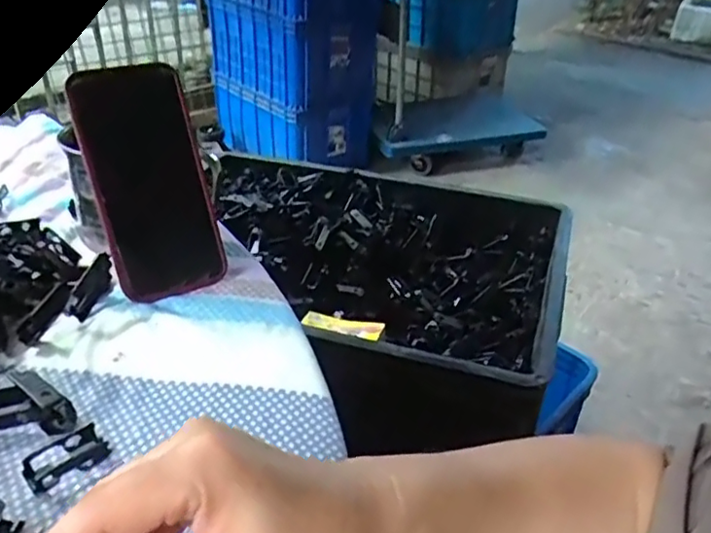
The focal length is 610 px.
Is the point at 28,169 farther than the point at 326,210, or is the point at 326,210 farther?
the point at 326,210

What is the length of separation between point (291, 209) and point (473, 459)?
2.296ft

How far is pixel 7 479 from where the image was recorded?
30.7 centimetres

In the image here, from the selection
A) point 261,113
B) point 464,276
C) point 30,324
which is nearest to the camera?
point 30,324

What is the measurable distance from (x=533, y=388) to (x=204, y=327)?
0.36 meters

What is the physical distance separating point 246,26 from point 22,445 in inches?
92.20

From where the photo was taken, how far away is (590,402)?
1468 millimetres

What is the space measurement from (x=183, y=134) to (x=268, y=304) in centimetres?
13.8

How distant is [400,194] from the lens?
1001 millimetres

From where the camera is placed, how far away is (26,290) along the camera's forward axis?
0.41 meters

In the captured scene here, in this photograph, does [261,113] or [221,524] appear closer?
[221,524]

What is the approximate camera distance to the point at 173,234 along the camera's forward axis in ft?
1.43

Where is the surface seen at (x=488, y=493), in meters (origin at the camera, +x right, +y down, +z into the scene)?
(0.059, 0.100, 0.268)

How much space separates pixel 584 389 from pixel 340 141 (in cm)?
171.5

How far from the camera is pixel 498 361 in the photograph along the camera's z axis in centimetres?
78.3

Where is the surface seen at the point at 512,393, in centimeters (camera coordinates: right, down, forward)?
(16.5, 13.4, 63.9)

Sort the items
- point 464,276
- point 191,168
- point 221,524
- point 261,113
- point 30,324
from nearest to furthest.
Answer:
point 221,524 < point 30,324 < point 191,168 < point 464,276 < point 261,113

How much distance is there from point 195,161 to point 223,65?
2372 mm

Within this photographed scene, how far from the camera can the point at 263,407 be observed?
1.169ft

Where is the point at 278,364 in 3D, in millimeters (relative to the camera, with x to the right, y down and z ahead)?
(-49, 62, 384)

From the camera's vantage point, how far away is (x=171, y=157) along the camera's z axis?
434mm

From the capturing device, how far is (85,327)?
407 millimetres

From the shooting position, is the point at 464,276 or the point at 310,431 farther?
the point at 464,276
